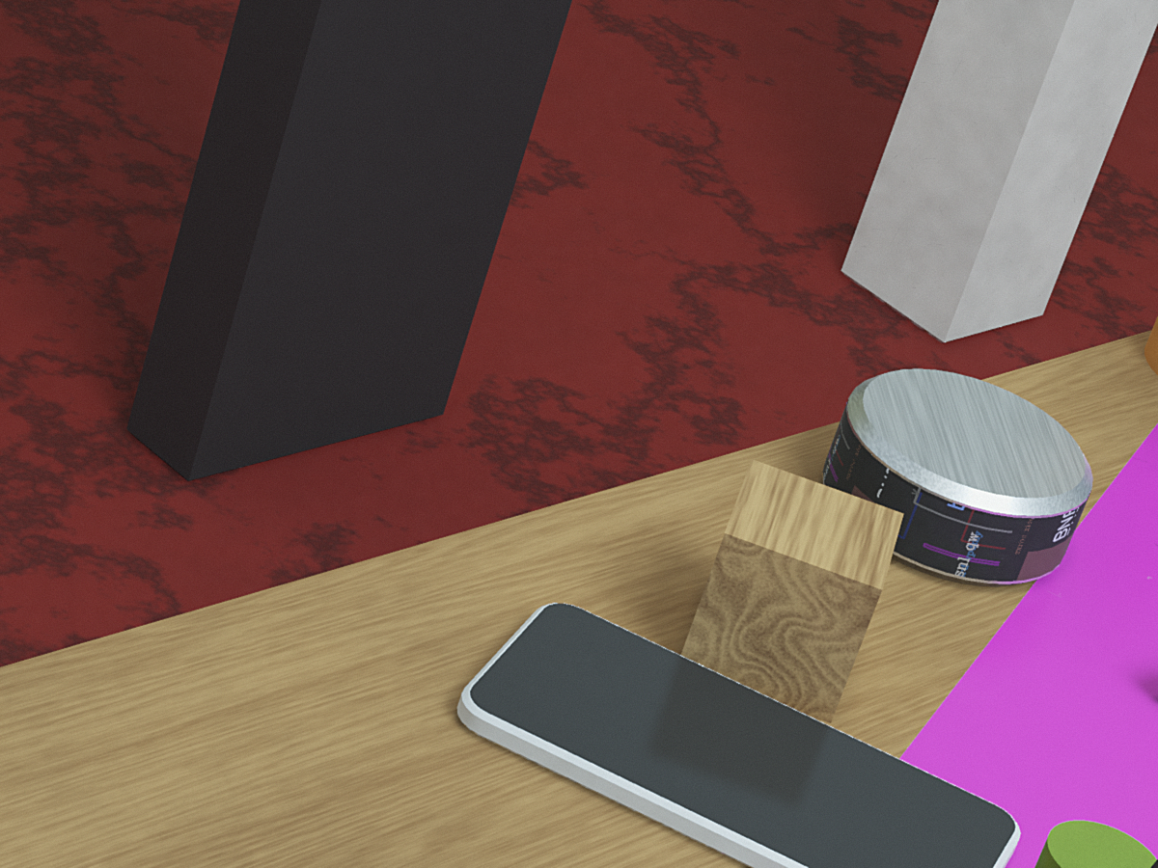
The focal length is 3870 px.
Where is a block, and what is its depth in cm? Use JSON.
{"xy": [793, 589], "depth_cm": 114.5}
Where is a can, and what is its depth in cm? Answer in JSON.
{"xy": [962, 474], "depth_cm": 124.5}
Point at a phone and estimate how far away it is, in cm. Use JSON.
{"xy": [718, 755], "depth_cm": 111.5}
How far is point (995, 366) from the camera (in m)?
3.00
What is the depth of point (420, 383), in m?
2.65
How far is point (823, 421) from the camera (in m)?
2.85
